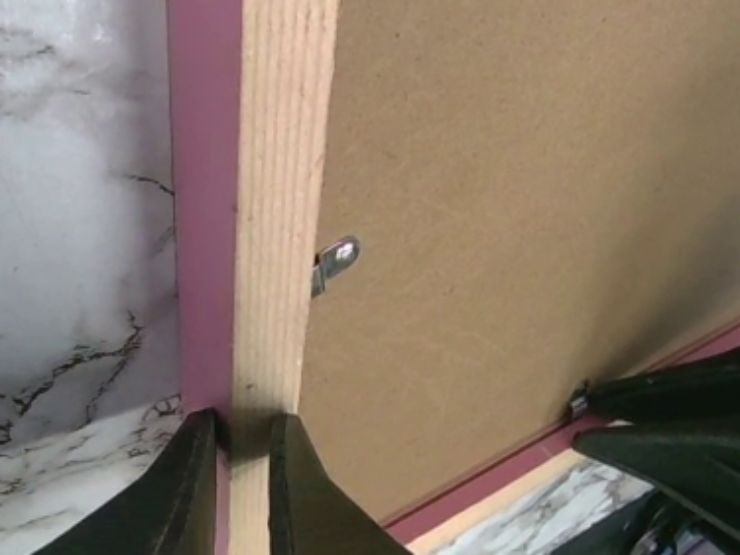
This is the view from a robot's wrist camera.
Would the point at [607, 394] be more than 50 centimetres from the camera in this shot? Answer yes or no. No
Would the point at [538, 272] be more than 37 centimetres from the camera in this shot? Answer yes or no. No
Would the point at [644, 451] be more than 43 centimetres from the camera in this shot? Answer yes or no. No
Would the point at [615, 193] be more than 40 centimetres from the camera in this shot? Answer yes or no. No
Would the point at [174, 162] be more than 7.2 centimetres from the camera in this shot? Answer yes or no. Yes
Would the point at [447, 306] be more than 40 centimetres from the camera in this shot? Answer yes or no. No
